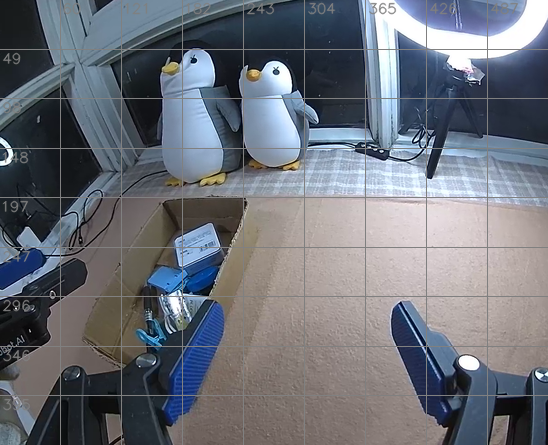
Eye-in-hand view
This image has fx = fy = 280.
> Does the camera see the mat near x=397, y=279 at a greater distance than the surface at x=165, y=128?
Nope
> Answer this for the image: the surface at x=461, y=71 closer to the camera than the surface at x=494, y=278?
Nope
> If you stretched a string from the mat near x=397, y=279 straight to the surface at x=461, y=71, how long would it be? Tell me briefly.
I get 13.3 in.
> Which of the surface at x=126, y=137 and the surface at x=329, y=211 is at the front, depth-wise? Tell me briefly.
The surface at x=329, y=211, by the look of it.
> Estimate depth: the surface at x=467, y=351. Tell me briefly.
It's roughly 8.6 in from the lens.
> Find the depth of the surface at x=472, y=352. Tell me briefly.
Its depth is about 8.5 in.
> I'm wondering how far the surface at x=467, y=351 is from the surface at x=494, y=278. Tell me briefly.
roughly 4.2 in
